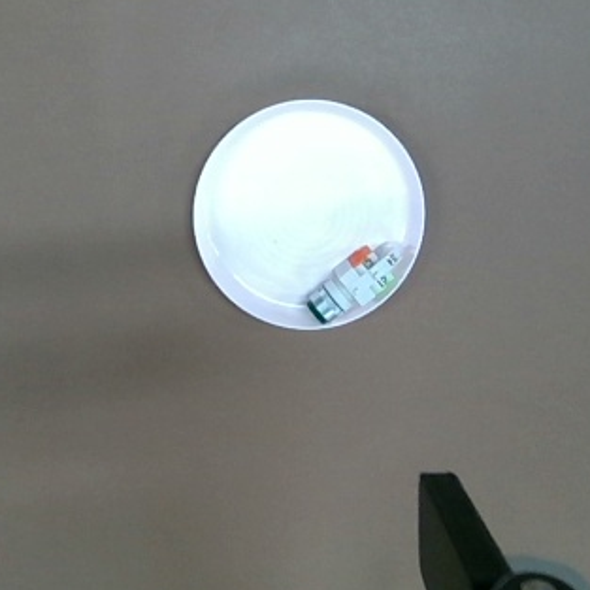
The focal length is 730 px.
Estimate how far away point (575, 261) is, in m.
0.603
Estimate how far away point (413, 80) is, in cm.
58.5
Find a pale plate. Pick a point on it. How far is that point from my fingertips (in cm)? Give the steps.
Where the fingertips would meet: pixel (204, 489), depth ≈ 16.4 cm
Pale plate: pixel (310, 181), depth ≈ 59.4 cm
Ahead = object depth − fingertip depth = 59.4 − 16.4 = 43.0 cm
Right of the fingertips ≈ 5.7 cm
Down from the fingertips ≈ -9.4 cm
Straight-line distance = √(ahead² + right² + down²) = √(43.0² + 5.7² + (-9.4)²) = 44.4 cm
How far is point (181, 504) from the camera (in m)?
0.633
